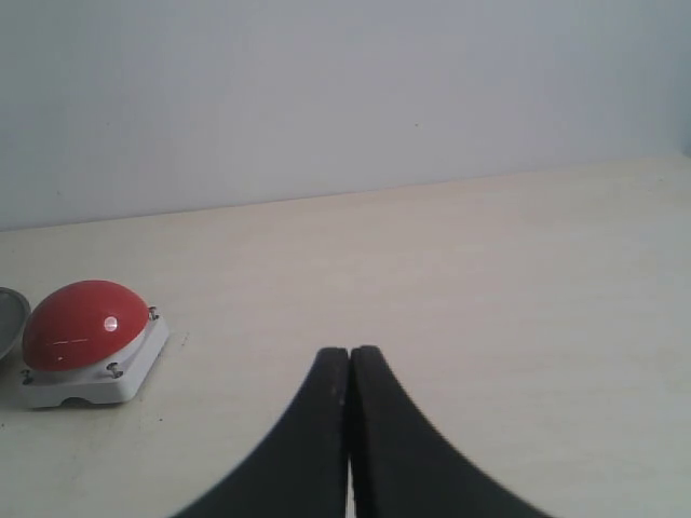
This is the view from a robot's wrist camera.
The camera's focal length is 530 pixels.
Which has the larger depth value, the spot at pixel (153,54) or the spot at pixel (157,324)?
Answer: spot at pixel (153,54)
For the log: distance between the spot at pixel (506,255) and the spot at pixel (539,94)? Use mm. Just the number.
Answer: 218
From this vantage point, how far off is the spot at pixel (298,25)? Use mm. Just the number.
Answer: 563
How far are the spot at pixel (421,288) and the spot at pixel (157,324) from each other? Use mm. Just the number.
Answer: 229
Where along the depth axis is the spot at pixel (506,255), counting from the camera? Use mm. Just the number.
Answer: 509
If I drew a straight line from the spot at pixel (298,25) to the spot at pixel (463,434), how long would it be? Use mm. Just the number.
Answer: 433
Guess how far the spot at pixel (463,434) is from the lens. Use mm. Just the number.
Answer: 335
